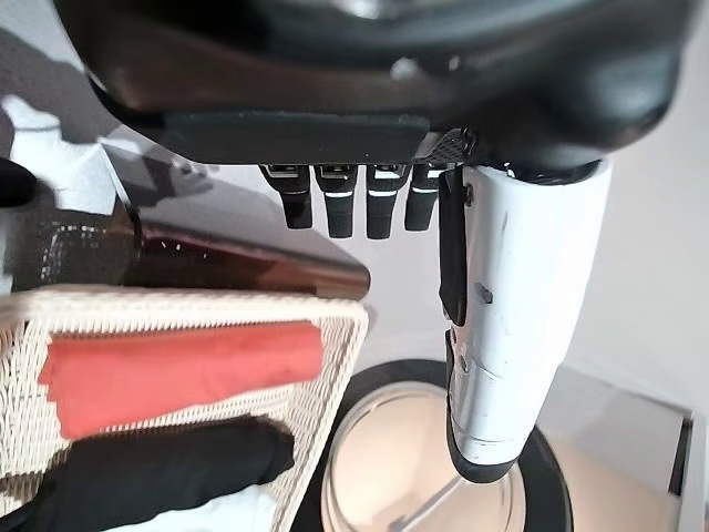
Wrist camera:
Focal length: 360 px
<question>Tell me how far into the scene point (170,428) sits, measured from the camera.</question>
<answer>about 33.9 centimetres</answer>
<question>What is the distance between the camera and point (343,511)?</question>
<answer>about 51.5 centimetres</answer>
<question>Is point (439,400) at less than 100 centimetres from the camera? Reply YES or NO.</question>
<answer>YES</answer>
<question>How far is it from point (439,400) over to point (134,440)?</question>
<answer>about 40.6 centimetres</answer>
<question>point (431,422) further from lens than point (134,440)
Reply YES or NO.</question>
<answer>YES</answer>
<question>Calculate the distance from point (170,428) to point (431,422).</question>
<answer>about 37.1 centimetres</answer>
